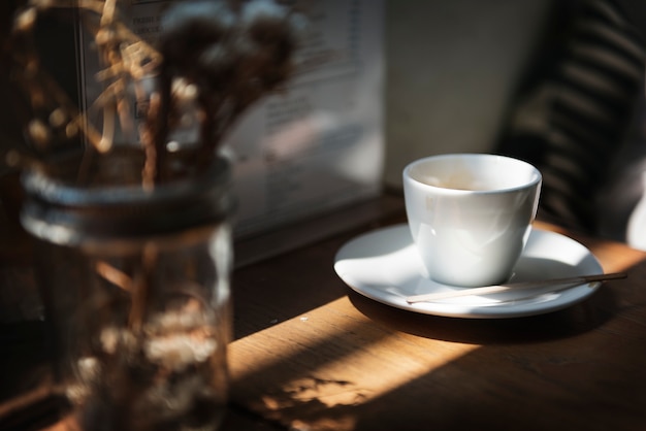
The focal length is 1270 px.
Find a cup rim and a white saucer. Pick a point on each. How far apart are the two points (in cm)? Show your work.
Cup rim: pixel (471, 192), depth ≈ 67.9 cm
White saucer: pixel (407, 274), depth ≈ 73.6 cm
Offset across the image ≈ 5.6 cm
Depth offset = 73.6 − 67.9 = 5.7 cm
Straight-line distance = √(offset across the image² + depth offset²) = √(5.6² + 5.7²) = 8.0 cm
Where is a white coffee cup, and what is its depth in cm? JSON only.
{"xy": [471, 214], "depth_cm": 68.7}
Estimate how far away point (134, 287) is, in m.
0.559
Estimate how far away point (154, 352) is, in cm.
57.0
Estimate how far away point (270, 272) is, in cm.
77.0
